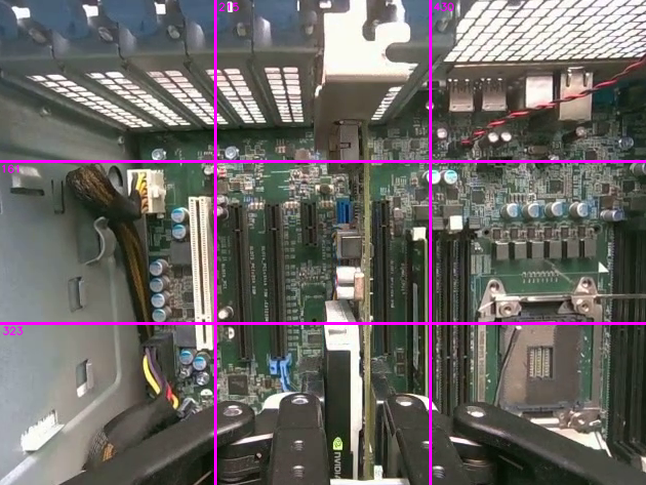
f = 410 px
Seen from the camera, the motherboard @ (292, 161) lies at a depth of 23.2 centimeters.
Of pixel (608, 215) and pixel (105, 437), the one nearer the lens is pixel (105, 437).
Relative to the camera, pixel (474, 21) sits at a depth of 15.2 centimeters.
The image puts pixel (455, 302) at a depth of 23.8 centimeters.
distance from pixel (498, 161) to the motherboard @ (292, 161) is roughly 11.5 centimeters
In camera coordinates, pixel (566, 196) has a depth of 23.6 centimeters.
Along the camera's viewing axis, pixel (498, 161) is 22.3 centimeters out.
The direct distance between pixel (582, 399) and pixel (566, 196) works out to 12.4 centimeters.
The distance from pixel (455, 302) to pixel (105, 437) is 19.2 centimeters.
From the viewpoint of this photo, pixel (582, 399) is 24.3 centimeters away.
